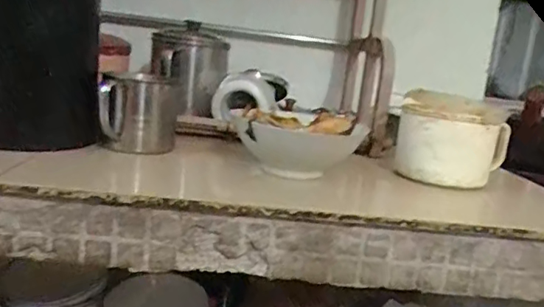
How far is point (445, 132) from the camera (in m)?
0.595
